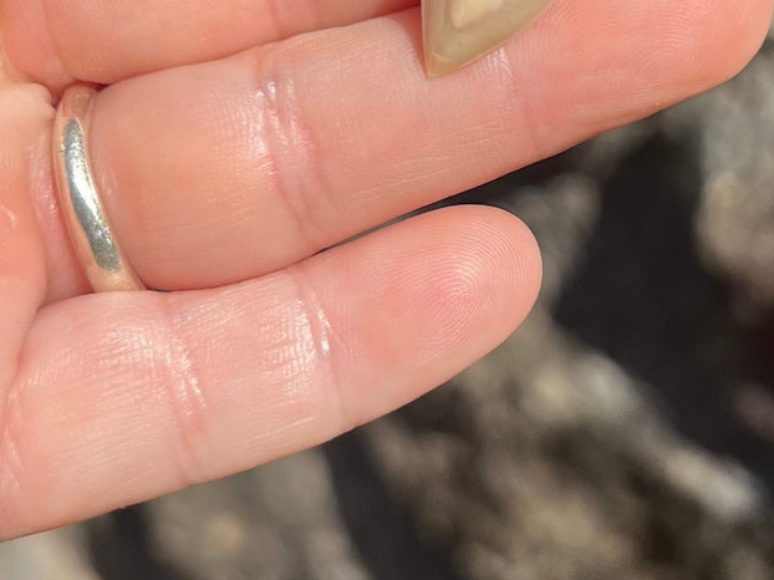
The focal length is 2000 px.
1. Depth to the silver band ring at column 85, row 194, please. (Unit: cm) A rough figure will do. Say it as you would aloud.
nineteen centimetres
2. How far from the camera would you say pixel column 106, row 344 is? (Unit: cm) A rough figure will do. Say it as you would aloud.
nineteen centimetres
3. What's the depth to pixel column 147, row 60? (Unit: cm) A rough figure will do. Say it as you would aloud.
nineteen centimetres
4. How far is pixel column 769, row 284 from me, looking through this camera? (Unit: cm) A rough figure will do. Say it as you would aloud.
twenty-one centimetres
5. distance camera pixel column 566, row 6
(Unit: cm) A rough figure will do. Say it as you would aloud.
nineteen centimetres
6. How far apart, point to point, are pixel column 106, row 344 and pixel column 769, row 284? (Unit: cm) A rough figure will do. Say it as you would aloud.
seven centimetres
